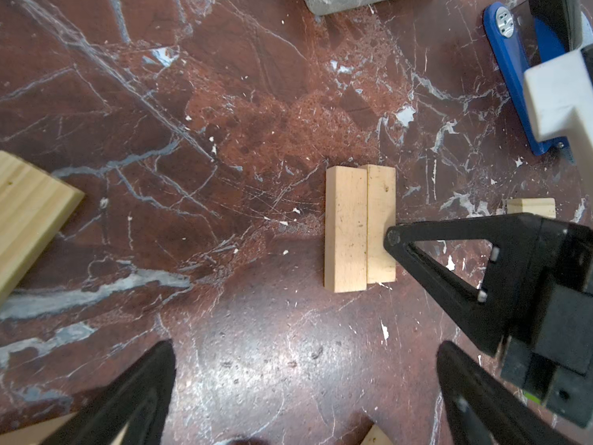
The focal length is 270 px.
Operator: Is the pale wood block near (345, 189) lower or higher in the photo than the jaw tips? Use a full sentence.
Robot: The pale wood block near (345, 189) is higher in the photo.
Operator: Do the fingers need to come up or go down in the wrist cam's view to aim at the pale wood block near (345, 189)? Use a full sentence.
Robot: Pointing the TCP at the pale wood block near (345, 189) means moving it in the image up.
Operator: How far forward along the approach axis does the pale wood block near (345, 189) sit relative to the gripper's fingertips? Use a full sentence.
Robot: Ignoring sideways offset, the pale wood block near (345, 189) is ahead of the fingertips along the tool axis by 9.8 cm.
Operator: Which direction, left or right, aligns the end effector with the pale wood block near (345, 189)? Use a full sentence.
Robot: To line up with the pale wood block near (345, 189), the gripper must shift right.
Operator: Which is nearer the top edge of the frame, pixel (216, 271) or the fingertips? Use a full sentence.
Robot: Pixel (216, 271) is nearer the top of the frame than the fingertips.
